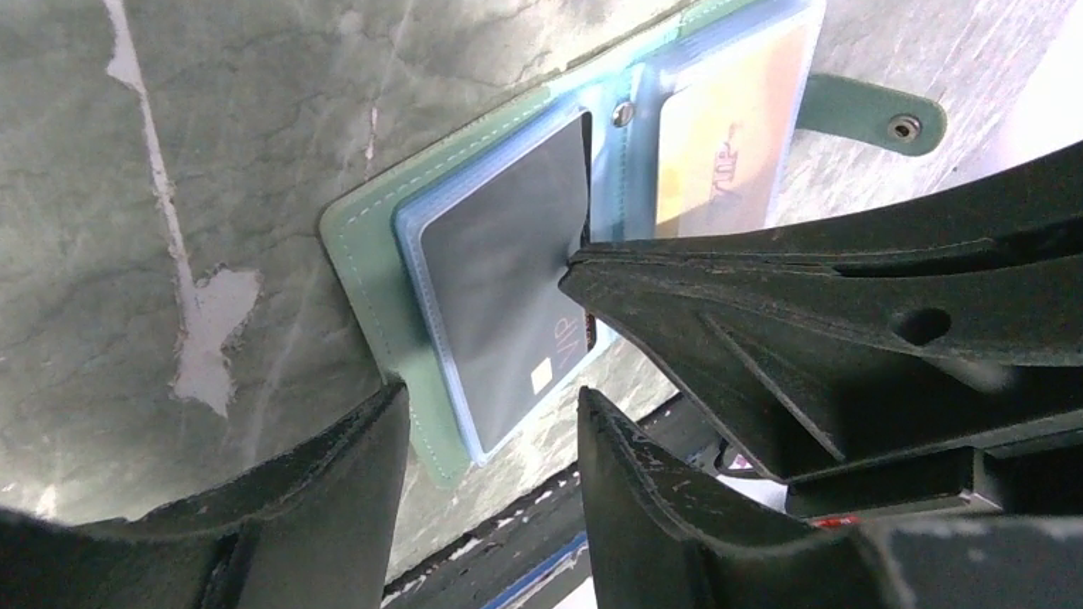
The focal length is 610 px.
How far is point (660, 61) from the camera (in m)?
0.145
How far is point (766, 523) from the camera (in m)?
0.070
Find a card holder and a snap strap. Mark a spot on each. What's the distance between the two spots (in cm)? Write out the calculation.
Card holder: pixel (368, 265), depth ≈ 12.7 cm
Snap strap: pixel (860, 112), depth ≈ 20.1 cm
Gap in the image plane ≈ 15.6 cm
Depth gap = 20.1 − 12.7 = 7.4 cm
Distance = √(gap in the image plane² + depth gap²) = √(15.6² + 7.4²) = 17.3 cm
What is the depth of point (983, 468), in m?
0.121
